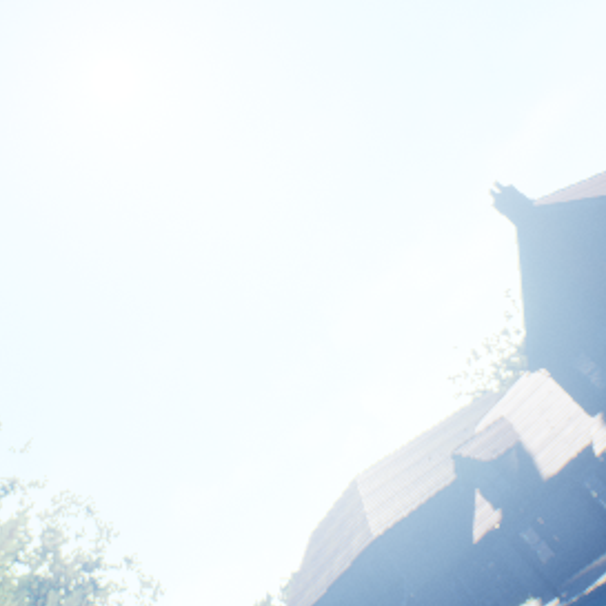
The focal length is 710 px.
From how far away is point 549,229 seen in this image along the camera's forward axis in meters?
27.9

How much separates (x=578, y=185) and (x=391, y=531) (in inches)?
939

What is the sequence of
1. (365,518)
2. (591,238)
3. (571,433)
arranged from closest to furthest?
1. (591,238)
2. (571,433)
3. (365,518)

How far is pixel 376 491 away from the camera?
4908 cm

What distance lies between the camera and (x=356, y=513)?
4862 centimetres

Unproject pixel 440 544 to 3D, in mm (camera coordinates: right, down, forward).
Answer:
(7977, 14020, 45091)

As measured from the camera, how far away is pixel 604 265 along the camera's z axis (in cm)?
2736

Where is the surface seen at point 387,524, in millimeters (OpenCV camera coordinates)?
(4793, 12802, 44544)

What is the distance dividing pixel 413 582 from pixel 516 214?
78.9 ft

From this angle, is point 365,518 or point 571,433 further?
point 365,518

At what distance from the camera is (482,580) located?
44591 millimetres

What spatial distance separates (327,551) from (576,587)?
25165 millimetres

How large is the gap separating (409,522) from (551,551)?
1206 cm

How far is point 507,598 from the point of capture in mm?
40841

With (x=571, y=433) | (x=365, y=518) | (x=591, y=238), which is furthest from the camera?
(x=365, y=518)

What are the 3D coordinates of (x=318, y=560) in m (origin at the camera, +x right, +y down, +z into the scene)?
(0.85, 18.04, 53.79)

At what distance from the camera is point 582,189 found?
29.0m

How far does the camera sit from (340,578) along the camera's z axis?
47.6 m

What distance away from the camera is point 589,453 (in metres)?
29.1

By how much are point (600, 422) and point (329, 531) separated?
93.6 feet

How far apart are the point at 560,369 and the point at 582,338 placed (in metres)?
1.89
